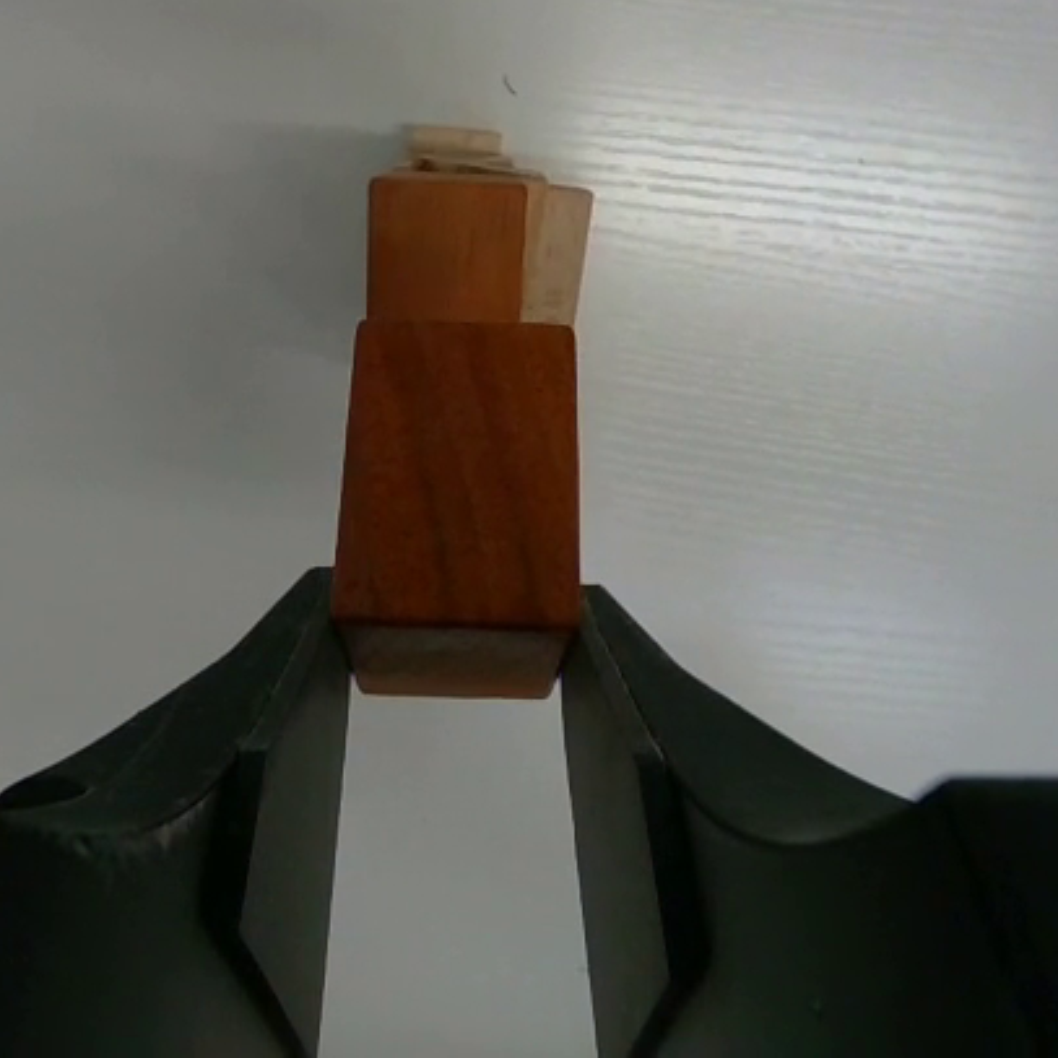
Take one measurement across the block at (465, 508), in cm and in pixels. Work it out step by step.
Actual span ≈ 2.9 cm
Edge pixels: (341, 508), (578, 508)
Span in pixels = 578 - 341 = 237 px
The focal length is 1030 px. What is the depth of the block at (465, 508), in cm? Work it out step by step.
Depth = focal length * actual span / span in pixels = 1030 * 2.9 / 237 = 12.6 cm
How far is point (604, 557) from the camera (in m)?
0.321
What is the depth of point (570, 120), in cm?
28.2
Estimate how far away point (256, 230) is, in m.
0.295
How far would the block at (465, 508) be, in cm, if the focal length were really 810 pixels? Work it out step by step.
Depth = focal length * actual span / span in pixels = 810 * 2.9 / 237 = 9.9 cm
